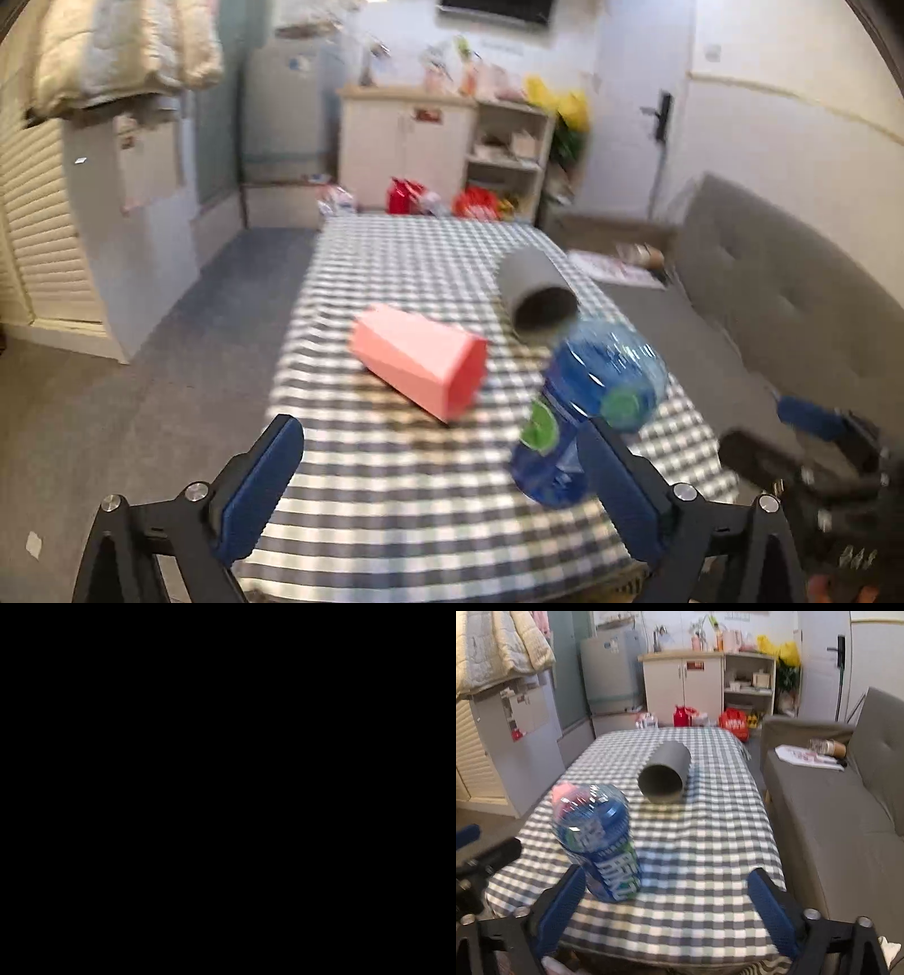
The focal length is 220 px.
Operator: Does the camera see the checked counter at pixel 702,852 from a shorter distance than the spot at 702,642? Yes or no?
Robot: Yes
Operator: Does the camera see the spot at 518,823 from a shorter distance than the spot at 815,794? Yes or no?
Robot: No
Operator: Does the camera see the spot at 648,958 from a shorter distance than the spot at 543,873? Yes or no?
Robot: Yes
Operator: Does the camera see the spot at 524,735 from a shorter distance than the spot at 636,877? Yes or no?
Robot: No
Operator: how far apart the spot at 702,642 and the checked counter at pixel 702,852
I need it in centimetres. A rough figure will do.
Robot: 199 cm
